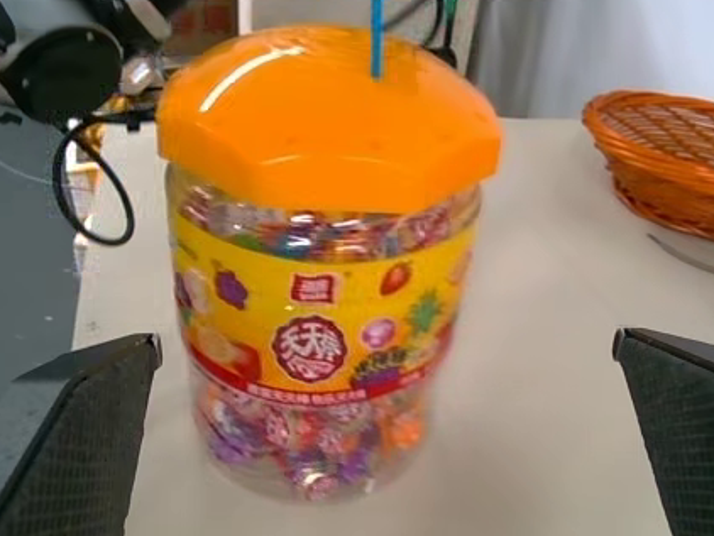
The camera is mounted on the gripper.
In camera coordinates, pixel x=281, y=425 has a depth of 26.7 cm.
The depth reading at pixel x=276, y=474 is 28.9 cm.
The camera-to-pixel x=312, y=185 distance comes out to 20.8 cm.
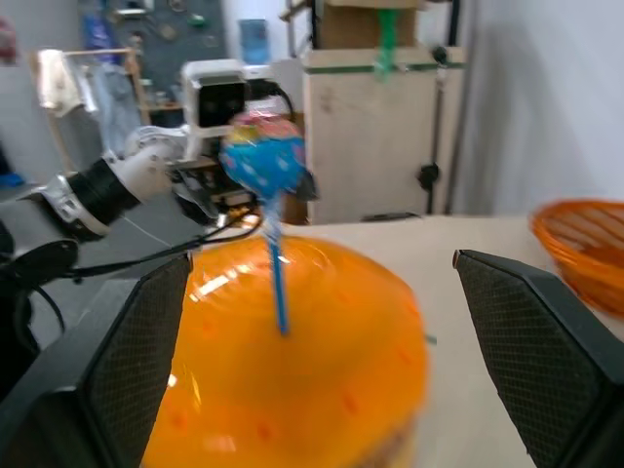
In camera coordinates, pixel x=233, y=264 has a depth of 20.2 cm.
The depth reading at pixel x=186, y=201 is 35.8 cm.
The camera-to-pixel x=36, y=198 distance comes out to 34.6 cm.
